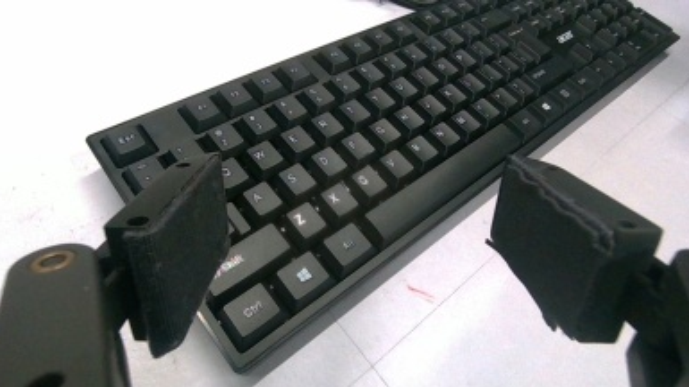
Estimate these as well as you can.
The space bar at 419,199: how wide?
17 millimetres
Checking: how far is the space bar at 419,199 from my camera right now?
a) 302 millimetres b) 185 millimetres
b
